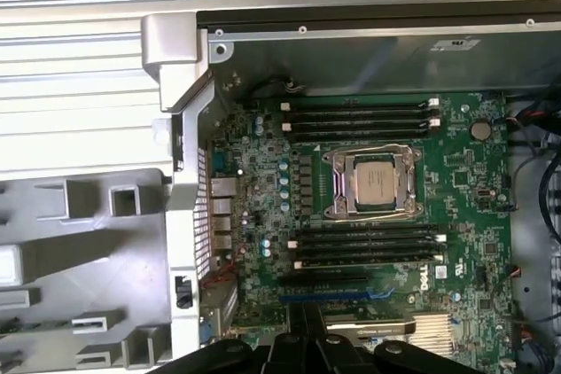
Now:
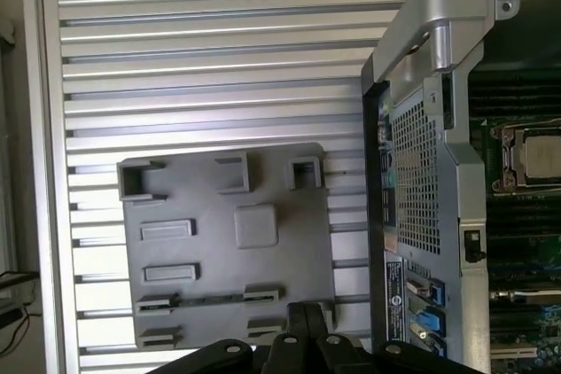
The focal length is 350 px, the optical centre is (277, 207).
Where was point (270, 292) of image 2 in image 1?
[99, 318]
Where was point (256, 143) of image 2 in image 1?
[99, 168]
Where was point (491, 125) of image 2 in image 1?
[324, 150]
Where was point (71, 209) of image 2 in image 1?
out of view
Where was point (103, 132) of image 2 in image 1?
out of view
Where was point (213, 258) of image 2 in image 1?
[53, 283]
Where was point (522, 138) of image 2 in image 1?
[352, 164]
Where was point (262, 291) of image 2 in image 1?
[91, 317]
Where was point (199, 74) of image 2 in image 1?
[42, 100]
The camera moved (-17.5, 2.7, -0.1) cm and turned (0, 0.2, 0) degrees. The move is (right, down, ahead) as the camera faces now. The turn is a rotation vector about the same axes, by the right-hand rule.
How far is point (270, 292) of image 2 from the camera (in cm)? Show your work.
In image 1: (99, 318)
Lens distortion: small
Without the rotation = (99, 318) rotated by (0, -0.2, 0) degrees = (97, 318)
Parallax in x = 97 − 270 = -173 px
Pixels from centre = 97 − 277 = -180 px
Depth = (focal length × move right − pixels from centre × move ahead) ÷ parallax = (350 × (-17.5) − (-180) × (-0.1)) ÷ (-173) = (-6125 − 18) ÷ (-173) = -6143 ÷ (-173) = 35.5 cm
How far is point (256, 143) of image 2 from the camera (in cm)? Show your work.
In image 1: (99, 168)
Lens distortion: small
Without the rotation = (99, 168) rotated by (0, -0.2, 0) degrees = (97, 168)
Parallax in x = 97 − 256 = -159 px
Pixels from centre = 97 − 277 = -180 px
Depth = (focal length × move right − pixels from centre × move ahead) ÷ parallax = (350 × (-17.5) − (-180) × (-0.1)) ÷ (-159) = (-6125 − 18) ÷ (-159) = -6143 ÷ (-159) = 38.6 cm
